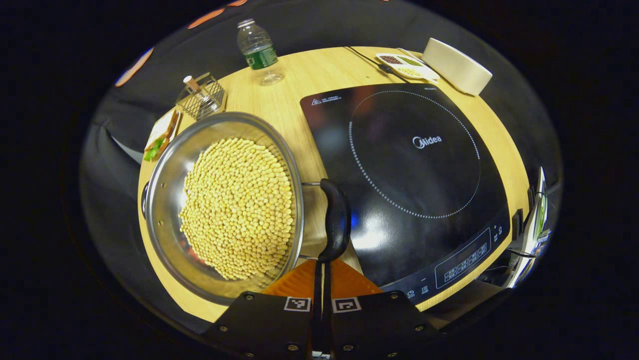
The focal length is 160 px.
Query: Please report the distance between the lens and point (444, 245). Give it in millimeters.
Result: approximately 113 millimetres
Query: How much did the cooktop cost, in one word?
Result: Unknown
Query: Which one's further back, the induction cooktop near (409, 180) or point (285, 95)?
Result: point (285, 95)
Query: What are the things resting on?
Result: They are on a light wooden table.
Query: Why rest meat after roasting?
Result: Resting lets the meat hold on to more of its juices when it is cut.
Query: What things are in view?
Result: Pan of yellow beans, cooktop, plastic bottle, white container, wire holder, table
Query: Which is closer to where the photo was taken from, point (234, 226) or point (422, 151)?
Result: point (422, 151)
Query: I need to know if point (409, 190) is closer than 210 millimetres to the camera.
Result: yes
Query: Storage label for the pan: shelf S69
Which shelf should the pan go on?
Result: The pan should go on shelf S69.
